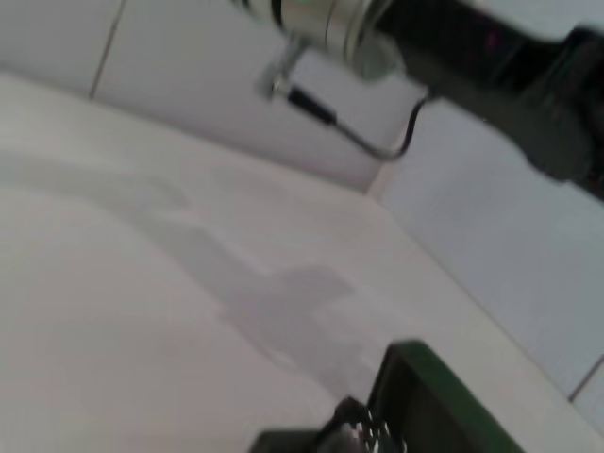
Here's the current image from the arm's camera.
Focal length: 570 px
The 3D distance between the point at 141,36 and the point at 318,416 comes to 43.8 cm.
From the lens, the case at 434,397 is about 24.4 cm away.
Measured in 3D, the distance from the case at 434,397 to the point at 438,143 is 46.6 cm.
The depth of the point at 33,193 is 37.2 cm.
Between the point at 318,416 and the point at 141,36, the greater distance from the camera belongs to the point at 141,36.
